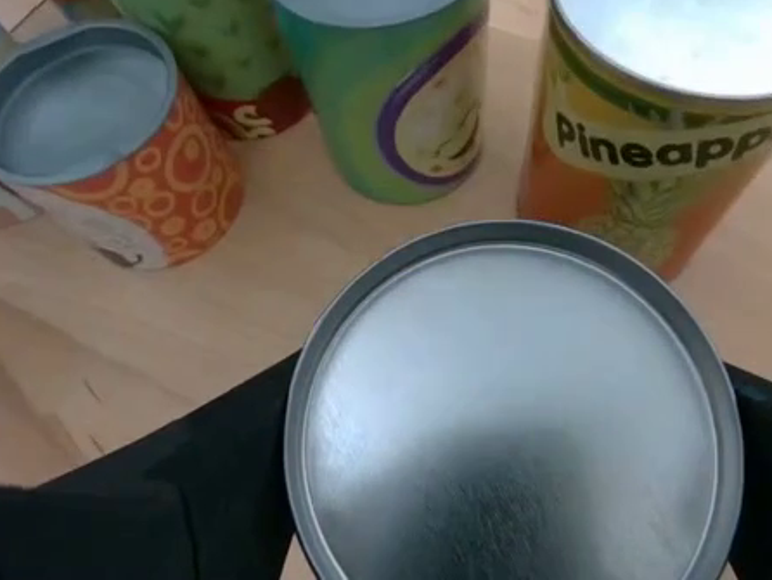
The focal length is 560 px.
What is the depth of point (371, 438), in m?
0.081
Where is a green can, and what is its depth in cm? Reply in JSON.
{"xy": [379, 14], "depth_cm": 15.2}
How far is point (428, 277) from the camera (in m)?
0.091
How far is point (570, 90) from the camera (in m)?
0.135
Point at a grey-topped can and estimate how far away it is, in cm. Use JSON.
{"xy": [514, 447], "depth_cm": 8.0}
